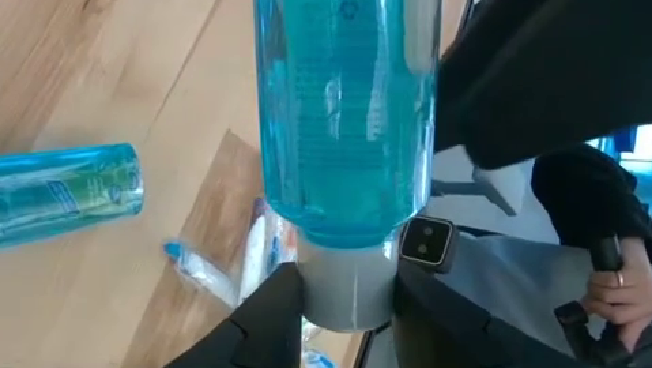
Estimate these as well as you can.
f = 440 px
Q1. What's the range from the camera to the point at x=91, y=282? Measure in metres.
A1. 0.206

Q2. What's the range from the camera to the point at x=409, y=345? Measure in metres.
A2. 0.086

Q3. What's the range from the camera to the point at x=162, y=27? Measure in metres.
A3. 0.226

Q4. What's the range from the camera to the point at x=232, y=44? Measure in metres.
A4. 0.263

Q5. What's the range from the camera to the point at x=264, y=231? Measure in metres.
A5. 0.265

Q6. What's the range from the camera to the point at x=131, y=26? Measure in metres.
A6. 0.213

